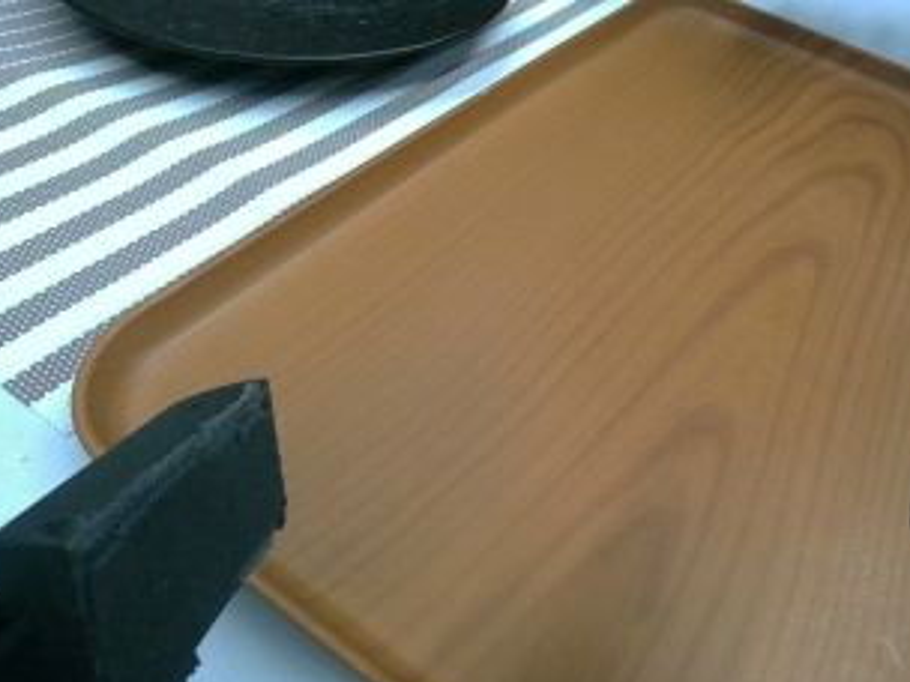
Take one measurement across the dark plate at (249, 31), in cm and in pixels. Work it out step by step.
Actual size ≈ 13.6 cm
Opposite edges: (115, 31), (468, 31)
Apparent size = 468 − 115 = 353 px
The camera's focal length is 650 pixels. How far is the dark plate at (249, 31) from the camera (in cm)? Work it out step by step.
Depth = focal length × actual size ÷ apparent size = 650 × 13.6 ÷ 353 = 25.0 cm
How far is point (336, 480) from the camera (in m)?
0.161
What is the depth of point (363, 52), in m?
0.260
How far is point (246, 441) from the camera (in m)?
0.079
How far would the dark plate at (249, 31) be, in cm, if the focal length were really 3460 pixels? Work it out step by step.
Depth = focal length × actual size ÷ apparent size = 3460 × 13.6 ÷ 353 = 133.3 cm
